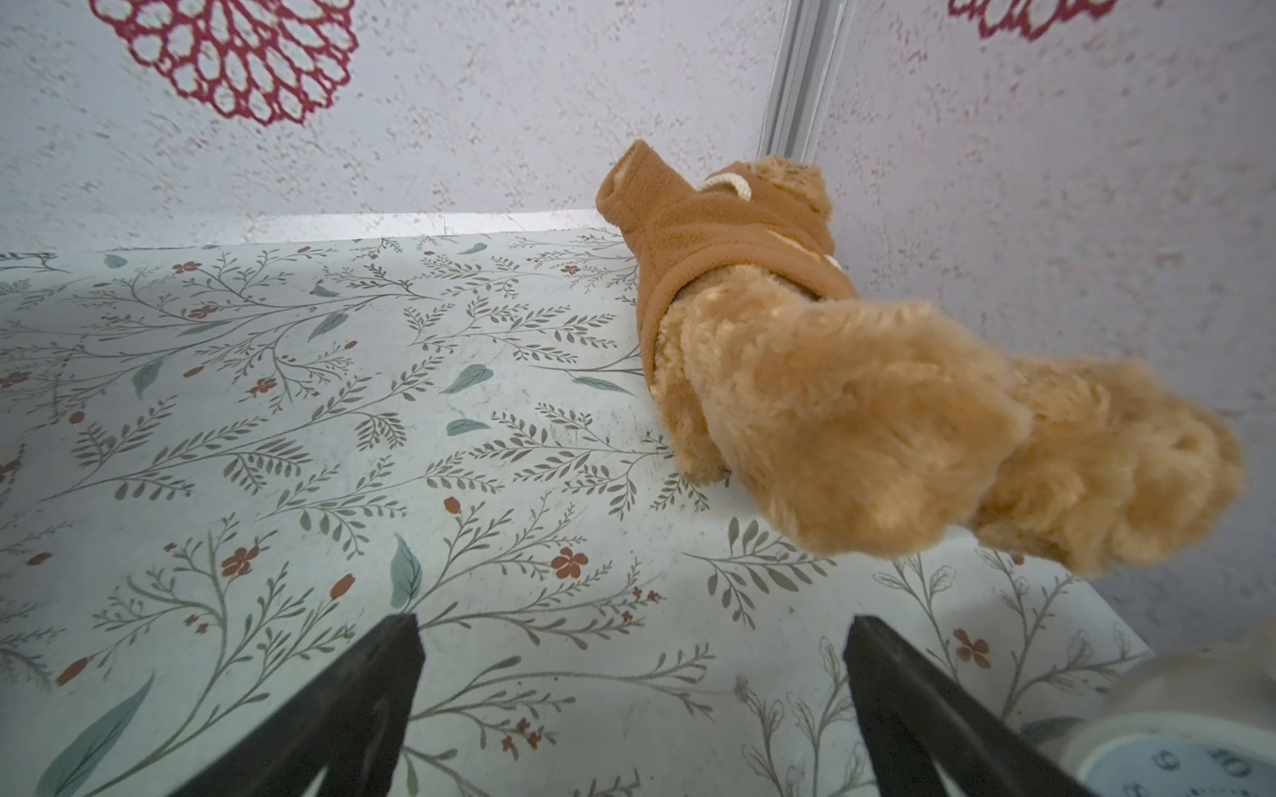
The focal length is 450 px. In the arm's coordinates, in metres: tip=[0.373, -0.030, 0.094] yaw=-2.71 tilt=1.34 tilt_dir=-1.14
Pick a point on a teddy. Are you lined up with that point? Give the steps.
Teddy: at (884, 430)
Going straight down, the gripper lands at: (628, 761)
Error right in the picture ≈ 0.053 m
Error up in the picture ≈ 0.029 m
Picture right, in the arm's axes = (cos(yaw), sin(yaw)) = (cos(-2.71), sin(-2.71)) = (-0.908, -0.418)
Picture up, in the arm's axes = (-sin(yaw), cos(yaw)) = (0.418, -0.908)
Move = error right × picture right + error up × picture up = 0.053 × (-0.908, -0.418) + 0.029 × (0.418, -0.908) = (-0.036, -0.048) m
Target = tip + move = (0.373, -0.030) + (-0.036, -0.048) = (0.337, -0.078) m
Distance to move = √((-0.036)² + (-0.048)²) = 0.060 m
Lined up (within 0.02 m)? 0.060 ≥ 0.02, so no
